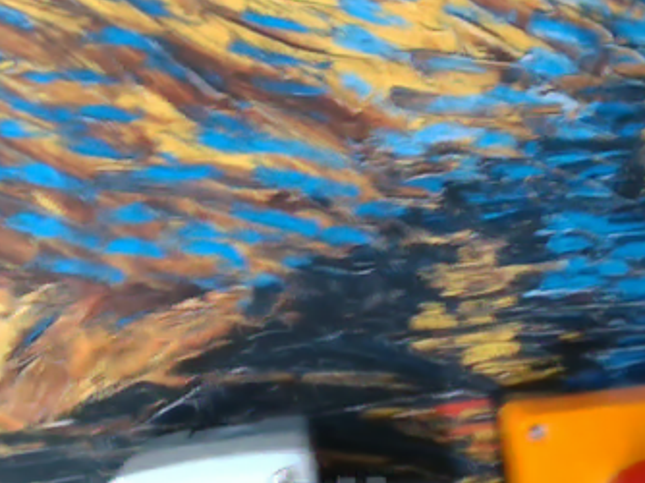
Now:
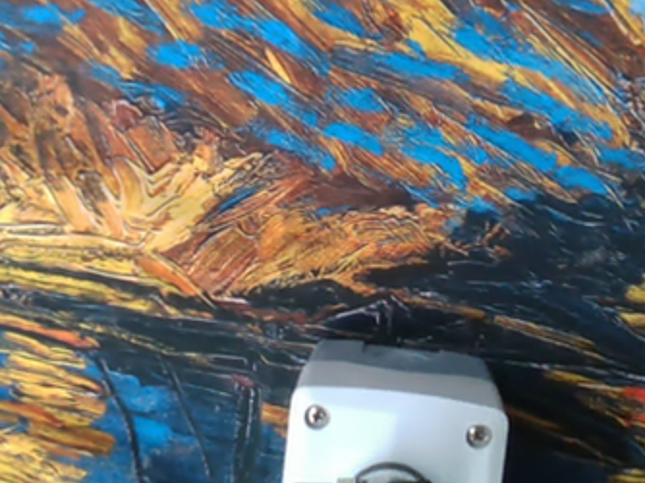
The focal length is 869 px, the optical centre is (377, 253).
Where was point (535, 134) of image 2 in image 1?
[295, 206]
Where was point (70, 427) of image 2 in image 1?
out of view
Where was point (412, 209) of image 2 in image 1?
[204, 298]
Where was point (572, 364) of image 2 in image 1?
[382, 399]
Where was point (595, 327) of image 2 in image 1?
[392, 361]
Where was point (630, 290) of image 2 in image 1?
[413, 321]
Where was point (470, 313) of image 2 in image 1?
[280, 378]
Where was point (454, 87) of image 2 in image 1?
[212, 183]
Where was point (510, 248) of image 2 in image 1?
[300, 310]
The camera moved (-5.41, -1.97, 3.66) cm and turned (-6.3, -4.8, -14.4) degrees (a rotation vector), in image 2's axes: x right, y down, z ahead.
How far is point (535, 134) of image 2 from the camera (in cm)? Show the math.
Same point in image 1: (295, 206)
Lens distortion: small
With the camera's turn undone = (295, 206) rotated by (6.3, 4.8, 14.4) degrees = (393, 100)
Shift in x = 393 - 535 = -142 px
Pixels from centre = 393 - 377 = 16 px
Depth = (focal length * move right - pixels from centre * move ahead) / shift = (869 * (-5.41) - 16 * 3.66) / (-142) = (-4701.29 - 58.56) / (-142) = -4759.85 / (-142) = 33.5 cm
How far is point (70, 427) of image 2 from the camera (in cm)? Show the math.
Same point in image 1: out of view, so can't triangulate
Depth ~ 35.4 cm
